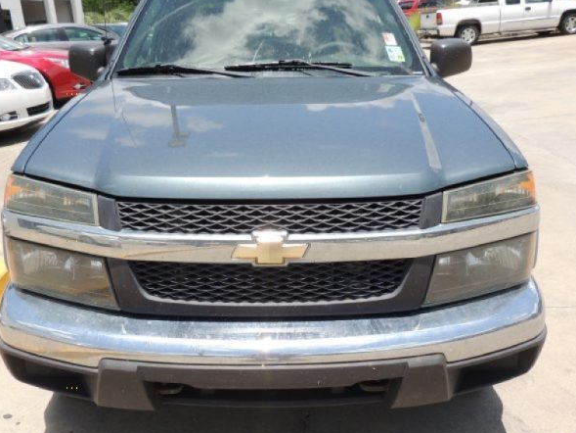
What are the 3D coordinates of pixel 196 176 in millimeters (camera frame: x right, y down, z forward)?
(-278, -120, 1746)

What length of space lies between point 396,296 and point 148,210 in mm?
806

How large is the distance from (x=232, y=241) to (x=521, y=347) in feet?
3.19

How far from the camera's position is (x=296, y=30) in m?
3.00

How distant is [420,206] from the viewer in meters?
1.79

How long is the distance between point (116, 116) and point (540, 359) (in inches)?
85.5

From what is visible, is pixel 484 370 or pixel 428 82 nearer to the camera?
pixel 484 370

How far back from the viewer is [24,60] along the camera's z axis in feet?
29.4

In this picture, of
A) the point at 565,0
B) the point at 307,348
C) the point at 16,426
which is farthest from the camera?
the point at 565,0

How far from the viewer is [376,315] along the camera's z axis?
1838mm

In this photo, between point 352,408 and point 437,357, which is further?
point 352,408

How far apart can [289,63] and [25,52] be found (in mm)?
8109

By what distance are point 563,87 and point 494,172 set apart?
358 inches

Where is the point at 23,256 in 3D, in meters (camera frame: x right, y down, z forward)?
(-0.87, 0.13, 1.90)

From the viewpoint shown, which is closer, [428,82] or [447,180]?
[447,180]

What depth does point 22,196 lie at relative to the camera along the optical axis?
1.89 metres

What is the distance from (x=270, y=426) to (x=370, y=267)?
938 millimetres

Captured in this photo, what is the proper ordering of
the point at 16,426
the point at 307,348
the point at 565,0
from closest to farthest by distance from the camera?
the point at 307,348 → the point at 16,426 → the point at 565,0

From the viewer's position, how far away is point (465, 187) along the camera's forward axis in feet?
6.03

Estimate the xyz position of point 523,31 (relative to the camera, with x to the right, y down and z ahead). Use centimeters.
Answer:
(816, -640, 2037)

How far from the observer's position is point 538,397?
2.55 m

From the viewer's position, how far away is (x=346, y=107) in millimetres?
2230

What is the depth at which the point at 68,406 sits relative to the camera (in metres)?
2.45
